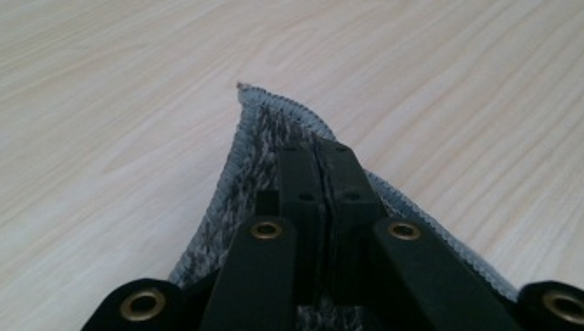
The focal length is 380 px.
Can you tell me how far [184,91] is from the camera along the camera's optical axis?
19.5 centimetres

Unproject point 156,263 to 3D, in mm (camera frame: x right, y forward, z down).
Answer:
(-57, 160, 41)

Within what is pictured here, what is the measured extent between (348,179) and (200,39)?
15.7 cm

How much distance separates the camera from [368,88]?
0.203m

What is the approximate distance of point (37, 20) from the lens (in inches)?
8.22

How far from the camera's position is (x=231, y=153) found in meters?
0.179

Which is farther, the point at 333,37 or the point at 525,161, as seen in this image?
the point at 333,37

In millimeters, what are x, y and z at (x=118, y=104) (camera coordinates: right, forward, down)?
(-89, 190, -31)

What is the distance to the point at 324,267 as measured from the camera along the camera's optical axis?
0.084 m

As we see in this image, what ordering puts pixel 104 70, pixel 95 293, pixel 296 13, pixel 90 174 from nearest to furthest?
pixel 95 293
pixel 90 174
pixel 104 70
pixel 296 13

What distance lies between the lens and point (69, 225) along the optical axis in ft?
0.538

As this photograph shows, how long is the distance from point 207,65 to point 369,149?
9.7 cm

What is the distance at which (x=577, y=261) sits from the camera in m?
0.172

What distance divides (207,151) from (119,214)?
1.90 inches

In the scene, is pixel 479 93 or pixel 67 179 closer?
pixel 67 179

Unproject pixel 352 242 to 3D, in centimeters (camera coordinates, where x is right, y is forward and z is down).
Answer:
(1.2, 8.0, 1.6)

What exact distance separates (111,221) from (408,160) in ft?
0.463

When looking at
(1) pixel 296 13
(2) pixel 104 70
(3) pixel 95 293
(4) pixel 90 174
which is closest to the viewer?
(3) pixel 95 293

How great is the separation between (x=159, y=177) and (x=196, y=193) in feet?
0.063

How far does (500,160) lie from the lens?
191mm

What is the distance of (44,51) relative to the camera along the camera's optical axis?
0.200 meters

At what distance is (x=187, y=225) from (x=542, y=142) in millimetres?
180

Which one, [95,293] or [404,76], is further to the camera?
[404,76]
